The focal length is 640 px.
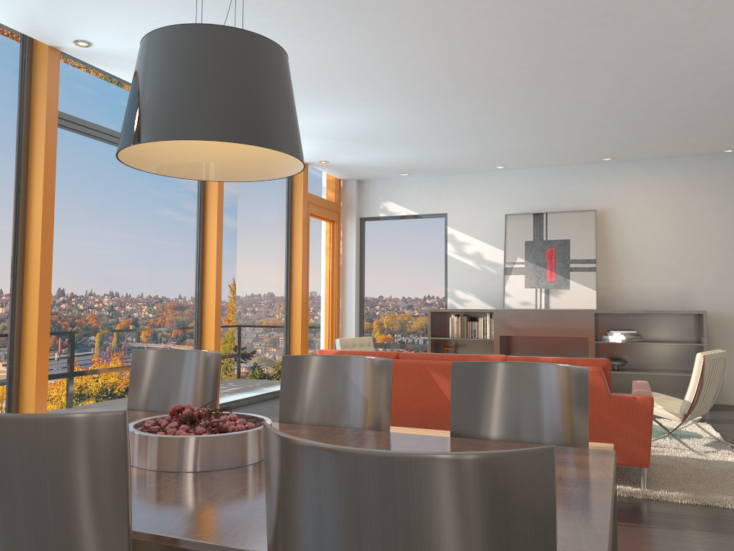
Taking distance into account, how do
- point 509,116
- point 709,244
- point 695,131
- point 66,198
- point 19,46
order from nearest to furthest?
1. point 19,46
2. point 66,198
3. point 509,116
4. point 695,131
5. point 709,244

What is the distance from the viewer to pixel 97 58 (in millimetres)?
5115

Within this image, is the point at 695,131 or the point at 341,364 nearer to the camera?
the point at 341,364

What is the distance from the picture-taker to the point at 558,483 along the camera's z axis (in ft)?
5.42

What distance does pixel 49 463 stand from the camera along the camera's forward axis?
1.14m

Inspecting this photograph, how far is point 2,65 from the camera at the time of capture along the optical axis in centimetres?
472

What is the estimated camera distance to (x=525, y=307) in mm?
8576

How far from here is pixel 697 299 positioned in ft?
26.7

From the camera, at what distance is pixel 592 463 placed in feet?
6.12

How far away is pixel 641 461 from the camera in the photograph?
398cm

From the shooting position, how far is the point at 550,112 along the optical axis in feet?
21.1

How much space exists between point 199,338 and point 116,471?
5806 mm

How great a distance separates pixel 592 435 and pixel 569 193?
5367mm

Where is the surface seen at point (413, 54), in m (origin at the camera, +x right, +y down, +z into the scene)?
(0.37, -1.73, 5.00)

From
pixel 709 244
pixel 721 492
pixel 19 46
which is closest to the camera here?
pixel 721 492

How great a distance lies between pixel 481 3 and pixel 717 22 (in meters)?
1.69

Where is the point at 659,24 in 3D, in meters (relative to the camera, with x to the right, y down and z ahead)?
(2.04, -1.75, 4.45)

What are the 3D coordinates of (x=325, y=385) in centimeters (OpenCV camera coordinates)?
(-17, 45, 261)

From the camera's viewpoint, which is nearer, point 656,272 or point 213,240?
point 213,240

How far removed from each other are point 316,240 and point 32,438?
821 centimetres

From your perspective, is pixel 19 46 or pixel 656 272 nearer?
pixel 19 46

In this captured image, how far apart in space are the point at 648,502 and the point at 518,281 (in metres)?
5.00

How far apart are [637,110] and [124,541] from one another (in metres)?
6.43
